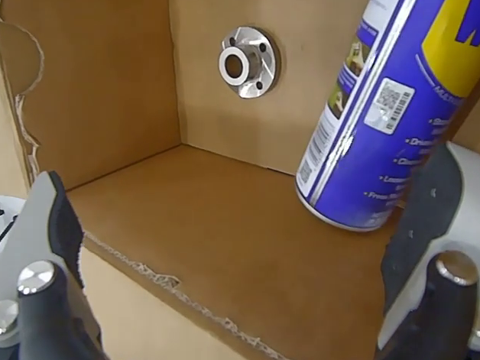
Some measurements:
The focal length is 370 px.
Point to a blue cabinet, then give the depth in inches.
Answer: I don't see any blue cabinet in this image.
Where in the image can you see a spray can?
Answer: (x=434, y=47)
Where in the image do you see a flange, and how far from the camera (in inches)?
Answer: (x=248, y=63), 9.3 inches
